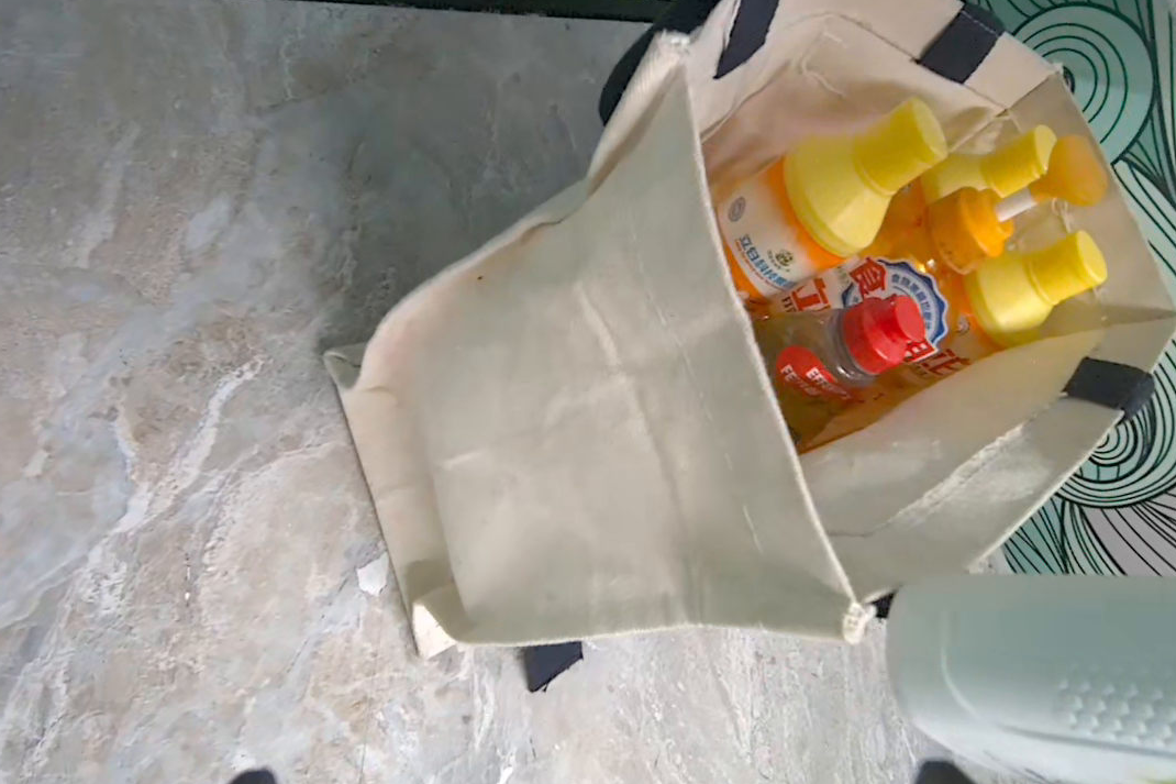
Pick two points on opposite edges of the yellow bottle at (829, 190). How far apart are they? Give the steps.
True size: about 5.3 cm
Endpoints: (803, 141), (862, 251)
Size in the image = sqrt((862 - 803)^2 + (251 - 141)^2) = 125 px
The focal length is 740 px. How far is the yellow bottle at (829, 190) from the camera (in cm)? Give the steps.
Distance = focal length * true size / size in the image = 740 * 5.3 / 125 = 31.4 cm
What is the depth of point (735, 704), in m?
0.46
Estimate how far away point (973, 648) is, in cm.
16.4
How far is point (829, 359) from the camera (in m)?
0.34
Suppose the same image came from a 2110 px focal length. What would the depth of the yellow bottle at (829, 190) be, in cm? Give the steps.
Distance = focal length * true size / size in the image = 2110 * 5.3 / 125 = 89.5 cm
